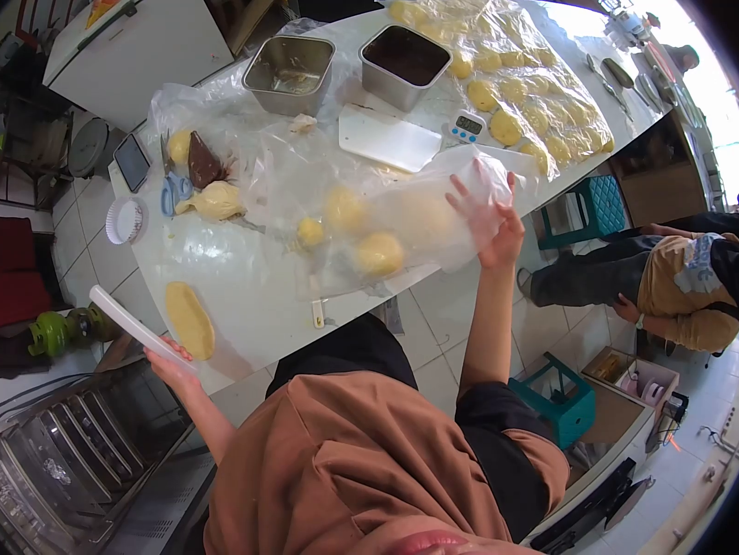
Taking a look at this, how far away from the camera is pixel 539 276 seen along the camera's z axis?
4.545 feet

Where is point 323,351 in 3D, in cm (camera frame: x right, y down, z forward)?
(-8.5, 13.9, 52.2)

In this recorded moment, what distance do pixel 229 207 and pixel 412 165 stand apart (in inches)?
12.59

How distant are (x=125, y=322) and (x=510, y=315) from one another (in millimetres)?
593

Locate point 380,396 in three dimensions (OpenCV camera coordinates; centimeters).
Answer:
(1.2, 11.1, 25.1)

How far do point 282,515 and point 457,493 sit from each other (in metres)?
0.124

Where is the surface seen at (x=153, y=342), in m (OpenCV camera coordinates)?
(-0.336, 0.102, 0.344)

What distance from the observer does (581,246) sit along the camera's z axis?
1.383 m

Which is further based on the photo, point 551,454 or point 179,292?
point 179,292

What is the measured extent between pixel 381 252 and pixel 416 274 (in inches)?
3.87

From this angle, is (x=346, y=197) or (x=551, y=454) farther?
(x=346, y=197)

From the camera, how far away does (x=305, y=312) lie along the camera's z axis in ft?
1.596

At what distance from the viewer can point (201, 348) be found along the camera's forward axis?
1.528ft

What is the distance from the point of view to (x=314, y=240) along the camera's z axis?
460 millimetres

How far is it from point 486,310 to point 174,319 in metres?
0.558

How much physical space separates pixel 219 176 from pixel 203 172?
0.101ft

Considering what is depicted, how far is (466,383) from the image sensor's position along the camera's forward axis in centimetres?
41.3

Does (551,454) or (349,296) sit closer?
(551,454)

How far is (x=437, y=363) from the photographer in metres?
1.395

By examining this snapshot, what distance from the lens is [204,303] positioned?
47.2 centimetres

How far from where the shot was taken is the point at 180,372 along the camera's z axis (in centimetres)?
35.0
